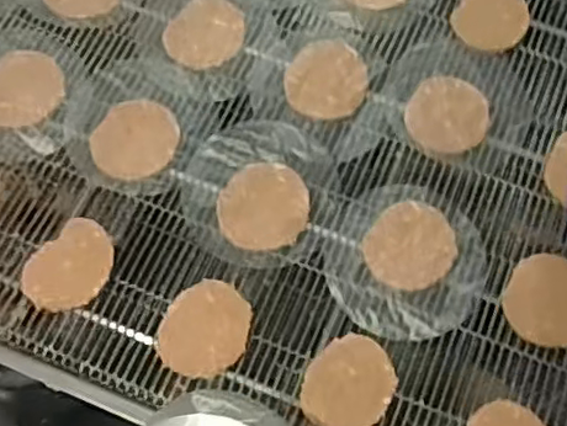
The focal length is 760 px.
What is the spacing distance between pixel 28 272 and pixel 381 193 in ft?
0.904

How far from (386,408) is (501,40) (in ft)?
1.098

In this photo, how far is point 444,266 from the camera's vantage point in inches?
22.55

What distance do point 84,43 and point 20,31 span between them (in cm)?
5.6

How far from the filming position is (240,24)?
660 millimetres

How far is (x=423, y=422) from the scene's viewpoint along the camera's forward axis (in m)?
0.534

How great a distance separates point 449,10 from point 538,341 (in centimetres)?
30.3

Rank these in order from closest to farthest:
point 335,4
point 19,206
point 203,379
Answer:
1. point 203,379
2. point 19,206
3. point 335,4

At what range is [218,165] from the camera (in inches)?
23.87

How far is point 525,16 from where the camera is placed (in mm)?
662

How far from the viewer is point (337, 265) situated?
581mm

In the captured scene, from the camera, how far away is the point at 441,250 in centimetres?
57.7

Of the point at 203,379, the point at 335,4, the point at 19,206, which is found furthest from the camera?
the point at 335,4

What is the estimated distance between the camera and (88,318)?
0.563 meters

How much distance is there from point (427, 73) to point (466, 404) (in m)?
0.278

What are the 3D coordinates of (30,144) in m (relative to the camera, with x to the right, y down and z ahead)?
(-0.201, -0.054, 0.612)

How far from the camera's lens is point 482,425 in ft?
1.732

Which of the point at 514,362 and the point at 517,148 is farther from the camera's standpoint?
the point at 517,148

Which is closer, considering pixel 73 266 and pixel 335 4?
pixel 73 266

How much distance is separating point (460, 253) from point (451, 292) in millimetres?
31

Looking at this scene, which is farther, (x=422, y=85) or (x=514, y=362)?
(x=422, y=85)

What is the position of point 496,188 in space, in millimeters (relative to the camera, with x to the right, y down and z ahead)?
(171, -19, 602)

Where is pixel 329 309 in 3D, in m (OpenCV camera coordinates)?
(0.035, 0.073, 0.569)
